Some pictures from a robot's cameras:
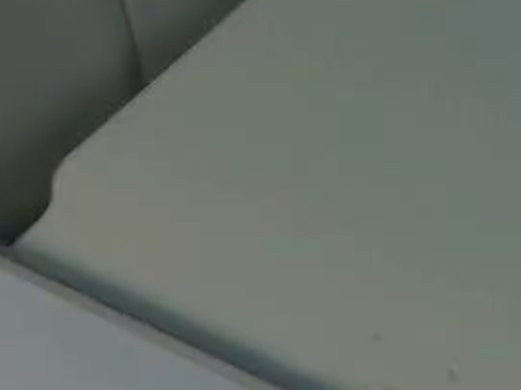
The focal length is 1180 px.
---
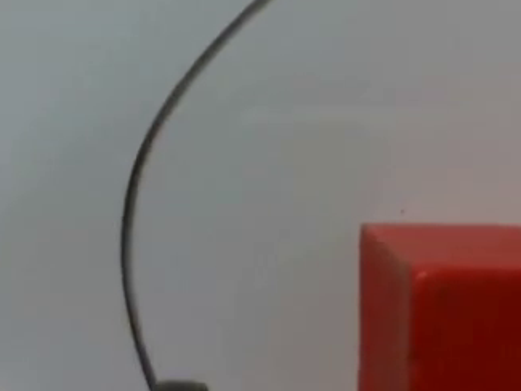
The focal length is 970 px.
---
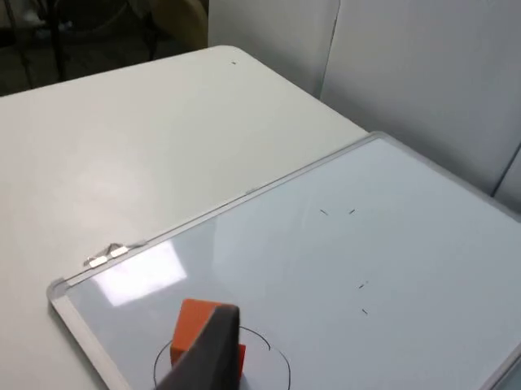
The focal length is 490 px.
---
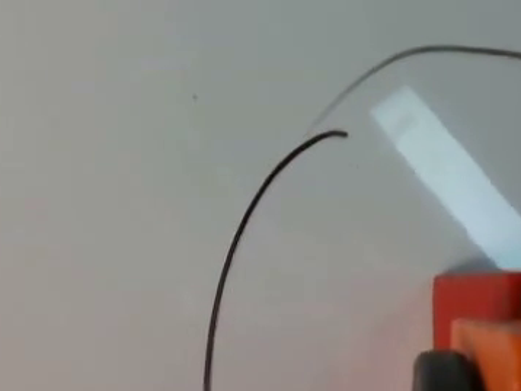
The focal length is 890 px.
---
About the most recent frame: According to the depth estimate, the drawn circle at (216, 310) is 19.0 cm from the camera.
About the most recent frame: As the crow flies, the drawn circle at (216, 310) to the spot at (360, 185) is 4.1 cm.
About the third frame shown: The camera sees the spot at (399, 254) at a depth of 65.0 cm.
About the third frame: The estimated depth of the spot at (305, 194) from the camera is 72.3 cm.
